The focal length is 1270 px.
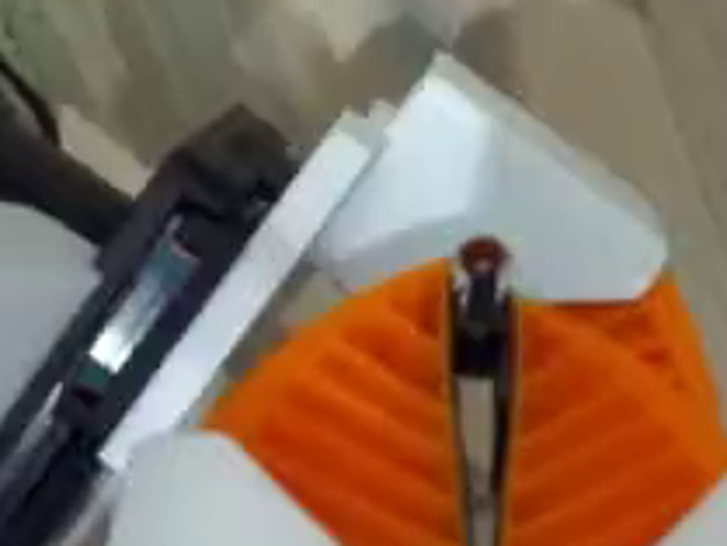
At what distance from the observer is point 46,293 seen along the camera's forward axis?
20.0 centimetres

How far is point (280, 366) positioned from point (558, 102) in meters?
0.223

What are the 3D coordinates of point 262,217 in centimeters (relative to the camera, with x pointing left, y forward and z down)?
(1.6, 20.8, -0.9)

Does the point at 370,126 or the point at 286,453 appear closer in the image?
the point at 286,453

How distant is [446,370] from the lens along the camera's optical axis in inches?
6.88

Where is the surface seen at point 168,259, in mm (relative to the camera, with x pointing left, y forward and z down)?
(31, 207, -2)

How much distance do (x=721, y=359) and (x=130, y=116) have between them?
0.662 ft

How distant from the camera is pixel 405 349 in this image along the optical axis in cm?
17.7

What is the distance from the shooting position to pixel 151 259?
0.680 ft

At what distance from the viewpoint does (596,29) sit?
371 millimetres

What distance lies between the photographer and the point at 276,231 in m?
0.205

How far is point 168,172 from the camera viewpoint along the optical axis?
205 millimetres

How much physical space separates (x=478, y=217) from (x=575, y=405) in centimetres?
5.2

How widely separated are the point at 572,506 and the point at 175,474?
0.161 feet

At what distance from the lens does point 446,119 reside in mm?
208

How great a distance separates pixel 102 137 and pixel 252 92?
52 mm

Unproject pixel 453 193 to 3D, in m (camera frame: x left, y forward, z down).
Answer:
(-0.015, 0.212, -0.013)

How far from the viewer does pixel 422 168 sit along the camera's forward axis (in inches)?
8.31

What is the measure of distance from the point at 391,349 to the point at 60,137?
0.262 meters
